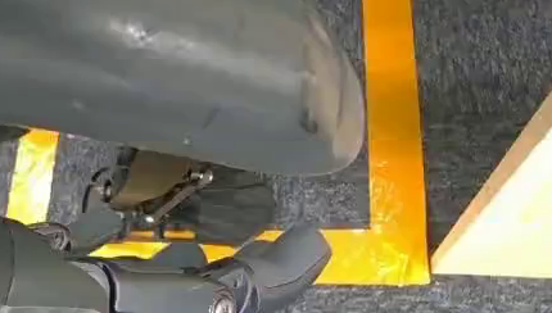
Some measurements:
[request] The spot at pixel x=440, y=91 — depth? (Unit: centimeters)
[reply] The depth of the spot at pixel x=440, y=91 is 76.5cm.
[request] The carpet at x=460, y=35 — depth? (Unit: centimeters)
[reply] The depth of the carpet at x=460, y=35 is 79.1cm.
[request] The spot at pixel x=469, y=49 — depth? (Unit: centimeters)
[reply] The depth of the spot at pixel x=469, y=49 is 78.1cm.
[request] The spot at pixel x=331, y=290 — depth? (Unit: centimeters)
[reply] The depth of the spot at pixel x=331, y=290 is 69.1cm.
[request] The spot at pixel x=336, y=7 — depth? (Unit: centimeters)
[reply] The depth of the spot at pixel x=336, y=7 is 83.0cm.
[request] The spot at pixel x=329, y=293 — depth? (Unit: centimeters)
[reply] The depth of the spot at pixel x=329, y=293 is 69.0cm.
